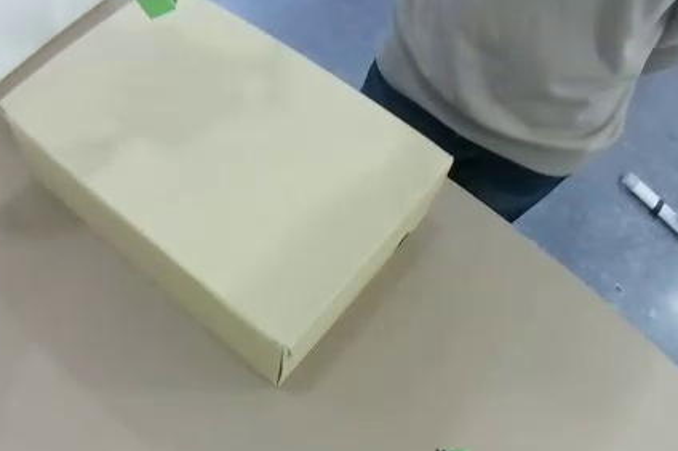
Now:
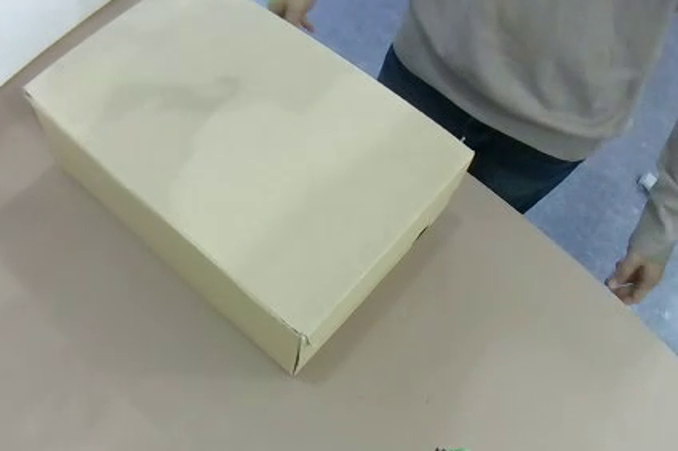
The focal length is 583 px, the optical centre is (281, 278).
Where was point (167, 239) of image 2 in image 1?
[145, 252]
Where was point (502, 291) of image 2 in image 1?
[486, 296]
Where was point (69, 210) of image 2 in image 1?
[47, 225]
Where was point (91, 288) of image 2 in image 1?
[71, 304]
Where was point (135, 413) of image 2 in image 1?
[118, 429]
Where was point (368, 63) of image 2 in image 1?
[348, 72]
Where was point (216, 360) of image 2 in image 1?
[199, 374]
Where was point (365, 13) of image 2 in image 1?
[343, 20]
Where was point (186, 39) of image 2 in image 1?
[161, 49]
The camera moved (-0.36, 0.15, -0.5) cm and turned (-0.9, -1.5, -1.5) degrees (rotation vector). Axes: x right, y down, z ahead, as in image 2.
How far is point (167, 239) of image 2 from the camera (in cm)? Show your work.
Same point in image 1: (145, 252)
Lens distortion: small
Corrected for the turn = (145, 252) rotated by (0.9, 1.5, 1.5) degrees = (162, 240)
Disparity in x = 162 - 167 = -5 px, too small to triangulate
Depth by eye ≈ 46.1 cm
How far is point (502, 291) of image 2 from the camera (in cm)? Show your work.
Same point in image 1: (486, 296)
Lens distortion: too large to triangulate
Depth by eye ≈ 53.7 cm
